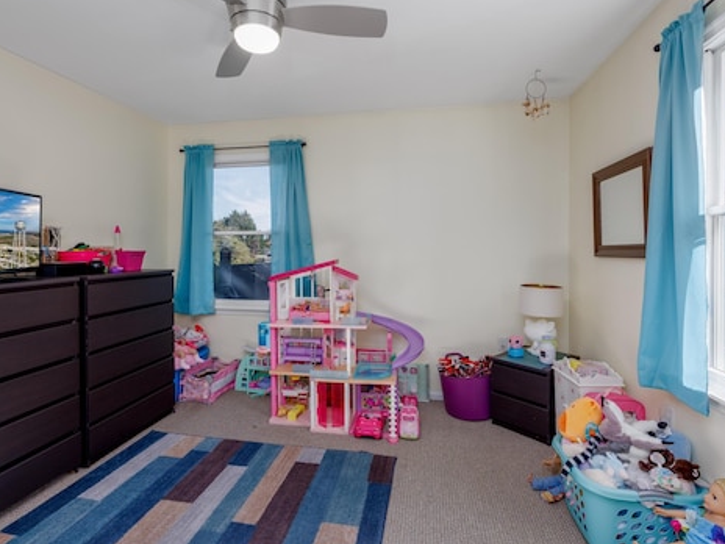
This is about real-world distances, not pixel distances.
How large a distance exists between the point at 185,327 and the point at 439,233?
8.39ft

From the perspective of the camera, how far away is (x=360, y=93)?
115 inches

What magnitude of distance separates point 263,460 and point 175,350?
4.46ft

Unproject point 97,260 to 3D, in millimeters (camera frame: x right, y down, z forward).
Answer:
(-1676, -80, 2383)

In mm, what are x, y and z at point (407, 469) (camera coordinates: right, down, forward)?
(251, 1135, 2312)

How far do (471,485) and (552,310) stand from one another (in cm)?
130

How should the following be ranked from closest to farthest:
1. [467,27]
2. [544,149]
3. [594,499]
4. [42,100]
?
[594,499] < [467,27] < [42,100] < [544,149]

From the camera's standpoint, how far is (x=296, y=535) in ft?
5.79

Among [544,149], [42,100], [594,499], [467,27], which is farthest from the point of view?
[544,149]

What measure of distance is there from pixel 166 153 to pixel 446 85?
2.66 meters

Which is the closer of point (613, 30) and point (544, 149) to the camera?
point (613, 30)

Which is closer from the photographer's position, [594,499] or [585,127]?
[594,499]

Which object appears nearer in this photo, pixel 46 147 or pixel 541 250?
pixel 46 147

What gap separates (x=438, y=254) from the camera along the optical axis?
10.9 ft

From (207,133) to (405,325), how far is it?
2.56 m

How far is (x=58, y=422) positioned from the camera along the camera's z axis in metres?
2.04

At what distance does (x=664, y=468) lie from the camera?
1.66 m

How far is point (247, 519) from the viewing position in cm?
186

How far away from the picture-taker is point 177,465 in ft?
7.52

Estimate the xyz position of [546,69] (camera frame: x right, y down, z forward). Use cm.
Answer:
(123, -137, 259)

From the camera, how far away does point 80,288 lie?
215 centimetres

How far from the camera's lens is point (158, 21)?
1.95 m

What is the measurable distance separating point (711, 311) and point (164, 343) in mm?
3140
